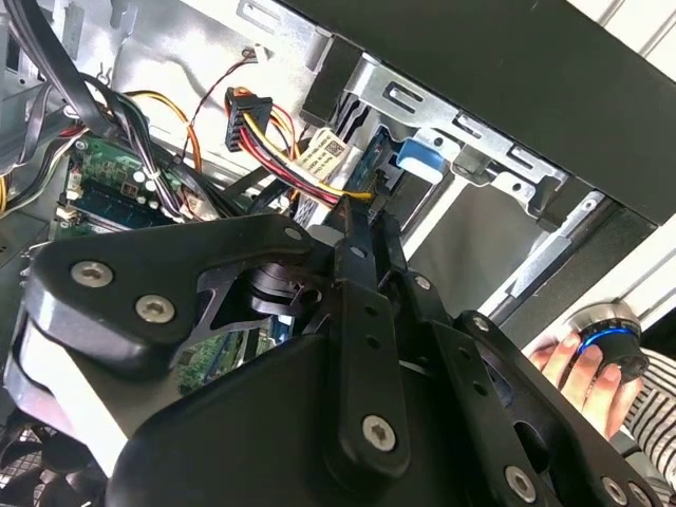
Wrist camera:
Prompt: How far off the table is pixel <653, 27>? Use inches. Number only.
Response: 0.0

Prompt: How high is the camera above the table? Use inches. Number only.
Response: 11.9

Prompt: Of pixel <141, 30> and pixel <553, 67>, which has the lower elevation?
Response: pixel <141, 30>

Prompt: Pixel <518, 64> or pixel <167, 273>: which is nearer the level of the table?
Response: pixel <518, 64>

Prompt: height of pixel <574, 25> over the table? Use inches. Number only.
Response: 7.0

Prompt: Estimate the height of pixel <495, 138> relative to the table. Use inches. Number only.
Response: 6.8

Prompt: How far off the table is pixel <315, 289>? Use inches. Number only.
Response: 8.4

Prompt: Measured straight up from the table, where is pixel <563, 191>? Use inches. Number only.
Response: 6.7

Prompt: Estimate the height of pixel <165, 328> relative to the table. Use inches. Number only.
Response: 9.9

